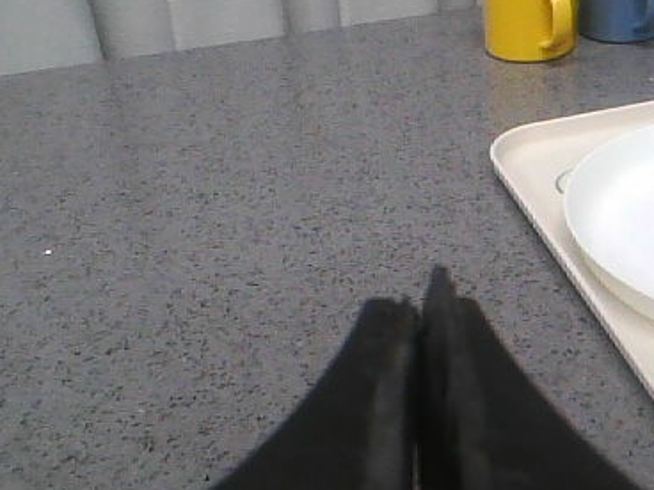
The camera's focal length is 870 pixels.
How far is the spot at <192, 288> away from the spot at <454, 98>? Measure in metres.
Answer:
0.242 metres.
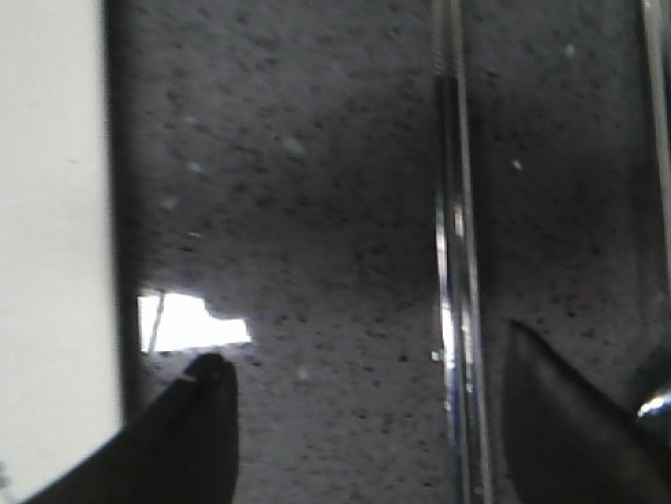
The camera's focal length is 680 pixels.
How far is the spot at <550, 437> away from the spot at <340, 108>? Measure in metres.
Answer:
0.125 metres.
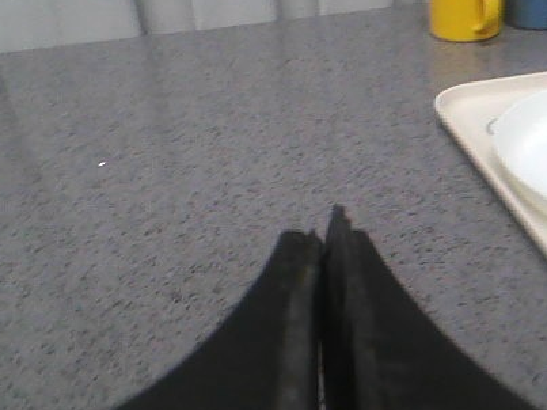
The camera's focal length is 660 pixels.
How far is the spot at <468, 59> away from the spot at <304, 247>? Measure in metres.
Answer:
0.499 metres.
